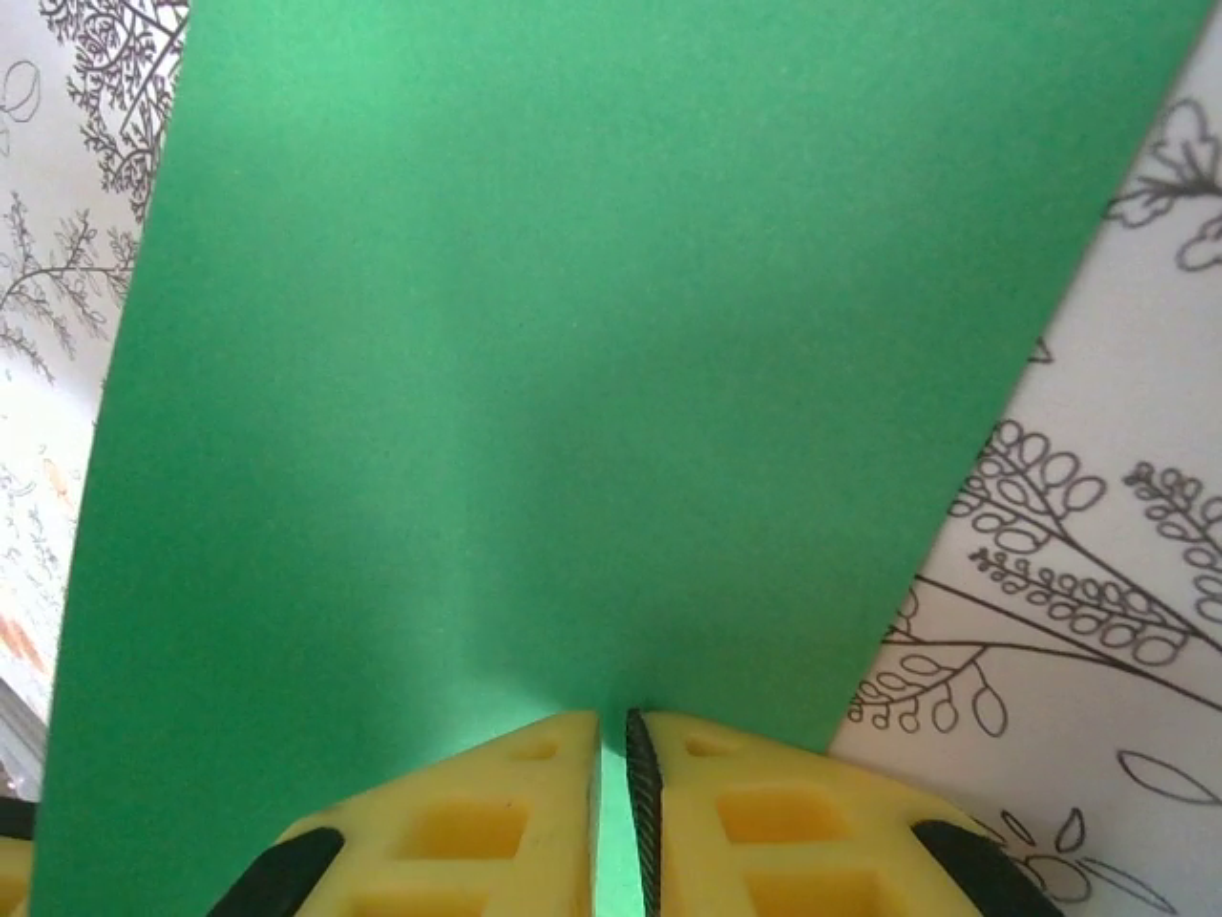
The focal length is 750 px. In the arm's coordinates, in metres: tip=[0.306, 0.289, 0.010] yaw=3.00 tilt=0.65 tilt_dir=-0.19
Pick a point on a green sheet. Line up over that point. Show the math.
Green sheet: at (575, 344)
Going straight down, the gripper lands at: (626, 742)
Gap right in the image ≈ -0.005 m
Gap up in the image ≈ 0.051 m
Image right, in the arm's axes = (cos(yaw), sin(yaw)) = (cos(3.00), sin(3.00)) = (-0.990, 0.141)
Image up, in the arm's axes = (-sin(yaw), cos(yaw)) = (-0.141, -0.990)
Move = gap right × image right + gap up × image up = -0.005 × (-0.990, 0.141) + 0.051 × (-0.141, -0.990) = (-0.002, -0.051) m
Goal = tip + move = (0.306, 0.289) + (-0.002, -0.051) = (0.304, 0.238) m
Distance to move = √((-0.002)² + (-0.051)²) = 0.051 m
Lined up before moving (within 0.02 m)? 0.051 ≥ 0.02, so no
